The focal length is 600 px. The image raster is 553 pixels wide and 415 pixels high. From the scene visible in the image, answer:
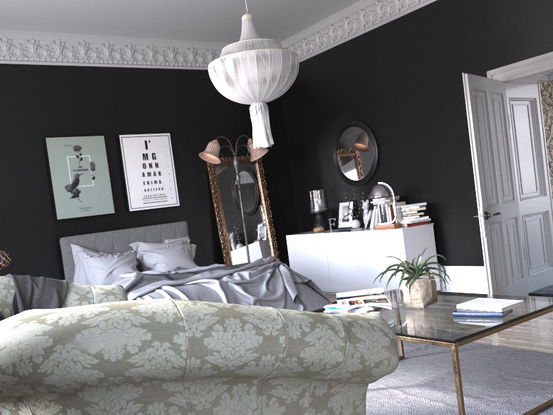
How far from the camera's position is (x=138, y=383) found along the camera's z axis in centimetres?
163

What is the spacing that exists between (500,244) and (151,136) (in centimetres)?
491

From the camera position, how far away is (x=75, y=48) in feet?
26.1

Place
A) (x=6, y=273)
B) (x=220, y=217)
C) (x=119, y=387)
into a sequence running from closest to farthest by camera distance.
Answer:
(x=119, y=387) → (x=6, y=273) → (x=220, y=217)

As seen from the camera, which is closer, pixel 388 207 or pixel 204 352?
pixel 204 352

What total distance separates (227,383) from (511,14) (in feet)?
19.5

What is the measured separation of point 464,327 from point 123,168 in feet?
19.7

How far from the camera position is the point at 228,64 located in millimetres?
4843

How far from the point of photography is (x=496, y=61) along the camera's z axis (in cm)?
659

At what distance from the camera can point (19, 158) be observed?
24.5 ft

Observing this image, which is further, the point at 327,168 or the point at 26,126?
the point at 327,168

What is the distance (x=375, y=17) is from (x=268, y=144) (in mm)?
3741

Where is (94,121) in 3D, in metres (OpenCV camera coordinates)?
(-2.44, -1.16, 8.06)

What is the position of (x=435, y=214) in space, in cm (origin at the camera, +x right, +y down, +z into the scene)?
(201, 9, 750)

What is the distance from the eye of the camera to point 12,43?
7502mm

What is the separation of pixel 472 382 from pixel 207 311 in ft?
9.50

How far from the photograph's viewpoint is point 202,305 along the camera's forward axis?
1.64 m

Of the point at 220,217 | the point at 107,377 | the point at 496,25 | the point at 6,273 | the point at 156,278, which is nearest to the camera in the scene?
the point at 107,377

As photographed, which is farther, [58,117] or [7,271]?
[58,117]

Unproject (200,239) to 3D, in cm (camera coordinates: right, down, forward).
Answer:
(-113, 47, 883)

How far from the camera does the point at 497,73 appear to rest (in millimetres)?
6571

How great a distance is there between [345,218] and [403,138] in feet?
5.16

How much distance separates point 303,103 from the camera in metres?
9.44
